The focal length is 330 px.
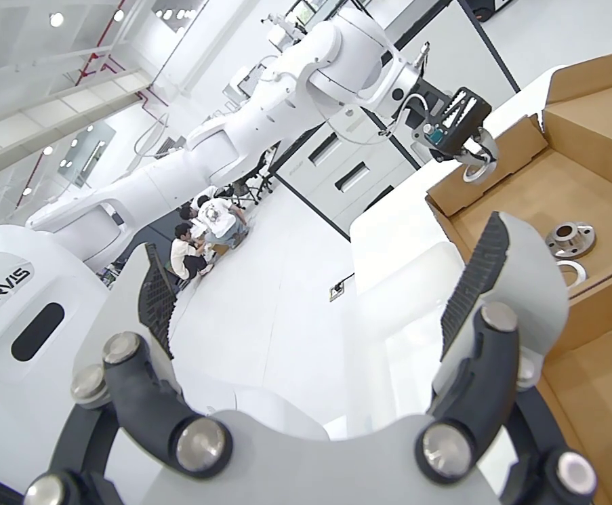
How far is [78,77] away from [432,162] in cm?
687.1

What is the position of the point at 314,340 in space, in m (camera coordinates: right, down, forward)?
(0.032, 0.533, 2.041)

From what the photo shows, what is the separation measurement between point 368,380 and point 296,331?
1875mm

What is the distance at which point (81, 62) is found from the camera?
5.238 meters

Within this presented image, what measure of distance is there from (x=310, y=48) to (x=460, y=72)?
2.165 feet

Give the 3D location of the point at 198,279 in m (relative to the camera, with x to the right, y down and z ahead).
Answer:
(-1.677, 0.401, 5.136)

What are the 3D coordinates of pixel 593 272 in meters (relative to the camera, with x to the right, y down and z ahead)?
(0.325, 0.025, 0.341)

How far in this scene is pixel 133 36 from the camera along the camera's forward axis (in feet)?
17.752

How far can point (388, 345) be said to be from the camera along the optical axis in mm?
528

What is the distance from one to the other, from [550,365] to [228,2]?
653.5 centimetres

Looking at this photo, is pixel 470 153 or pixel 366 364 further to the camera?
pixel 366 364

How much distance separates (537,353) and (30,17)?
245.72 inches

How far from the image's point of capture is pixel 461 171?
0.537 meters

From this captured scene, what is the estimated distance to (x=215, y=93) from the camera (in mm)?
5822

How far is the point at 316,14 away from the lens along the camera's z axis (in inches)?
199.52

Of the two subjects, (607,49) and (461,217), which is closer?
(461,217)

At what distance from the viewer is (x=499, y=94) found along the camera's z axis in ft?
2.840

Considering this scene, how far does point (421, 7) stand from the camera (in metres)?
0.821

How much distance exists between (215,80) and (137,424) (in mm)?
6664

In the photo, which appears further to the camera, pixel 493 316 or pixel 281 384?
pixel 281 384

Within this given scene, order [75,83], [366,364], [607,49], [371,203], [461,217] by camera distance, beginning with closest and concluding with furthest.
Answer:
[366,364] < [461,217] < [371,203] < [607,49] < [75,83]

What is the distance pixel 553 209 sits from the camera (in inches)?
16.85

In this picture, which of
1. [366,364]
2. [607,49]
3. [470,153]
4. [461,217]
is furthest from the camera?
[607,49]
